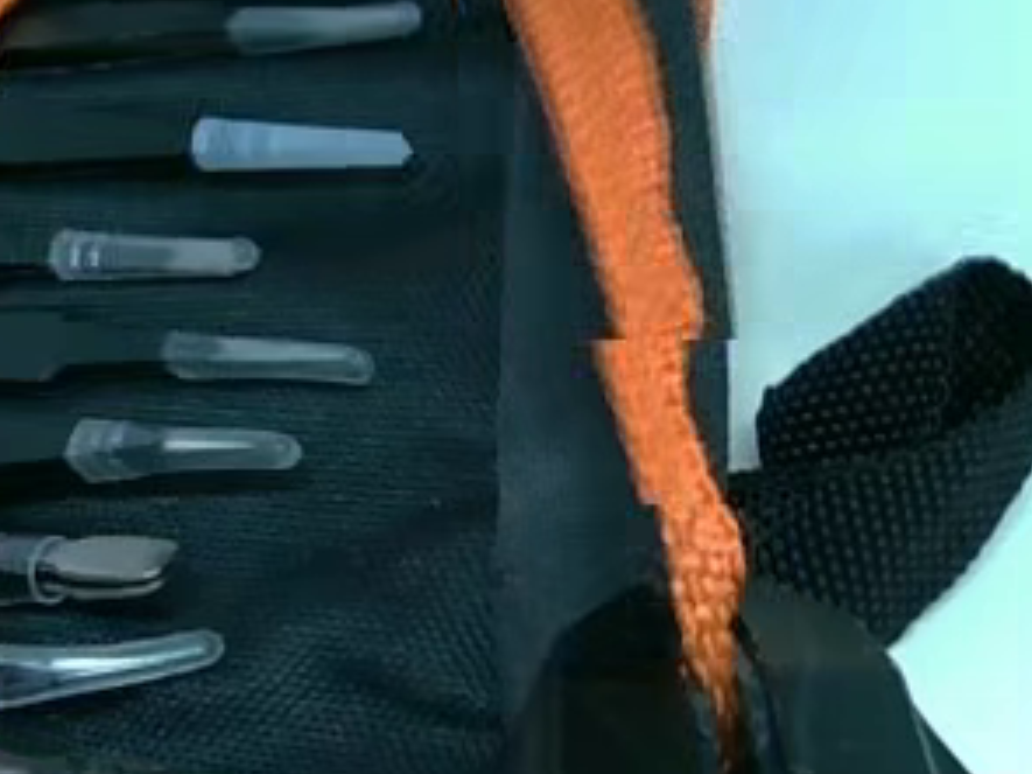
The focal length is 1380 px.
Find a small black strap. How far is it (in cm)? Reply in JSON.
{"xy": [921, 439], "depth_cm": 11.7}
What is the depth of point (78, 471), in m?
0.144
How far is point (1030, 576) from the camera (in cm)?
11.6
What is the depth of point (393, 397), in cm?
14.0
